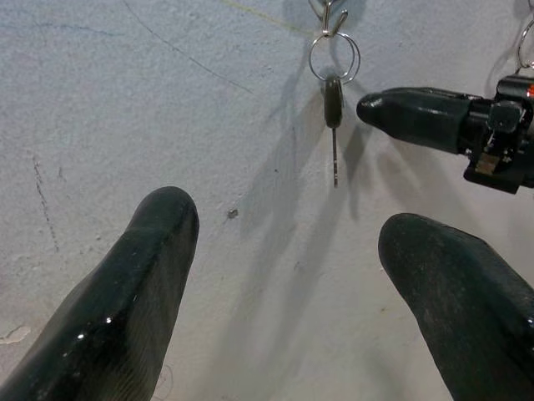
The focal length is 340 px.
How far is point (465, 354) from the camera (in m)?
0.067
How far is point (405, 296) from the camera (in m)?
0.092
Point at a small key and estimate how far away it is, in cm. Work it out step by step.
Position in the image: (332, 85)
Endpoints: (334, 74), (334, 184)
Apparent size = 184 − 74 = 110 px
Physical size ≈ 7.9 cm
Depth = focal length × physical size ÷ apparent size = 340 × 7.9 ÷ 110 = 24.4 cm
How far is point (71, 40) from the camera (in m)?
0.157
